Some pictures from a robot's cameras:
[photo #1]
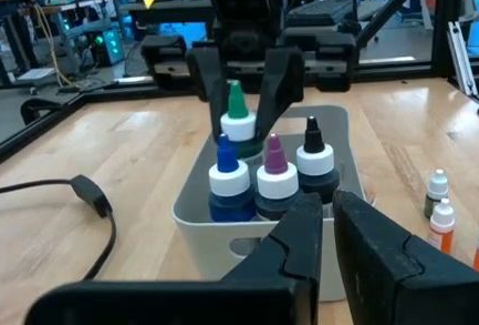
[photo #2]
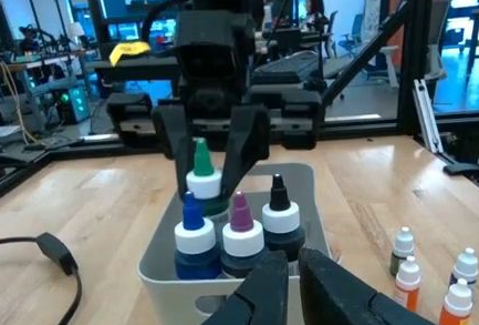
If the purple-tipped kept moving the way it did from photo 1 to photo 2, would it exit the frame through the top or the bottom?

the bottom

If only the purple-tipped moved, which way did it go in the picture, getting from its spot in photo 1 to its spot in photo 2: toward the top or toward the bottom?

toward the bottom

